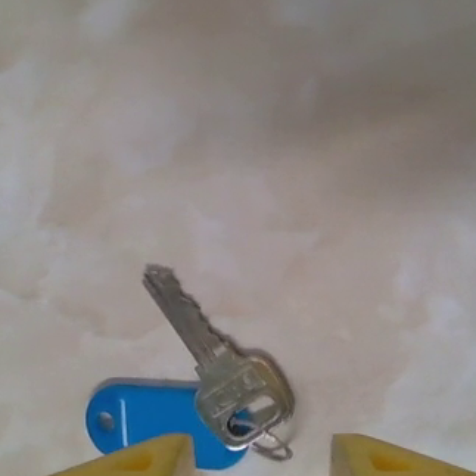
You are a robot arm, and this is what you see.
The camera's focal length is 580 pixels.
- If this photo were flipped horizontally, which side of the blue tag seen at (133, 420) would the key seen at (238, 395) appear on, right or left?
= left
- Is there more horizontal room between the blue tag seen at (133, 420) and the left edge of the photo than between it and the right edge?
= no
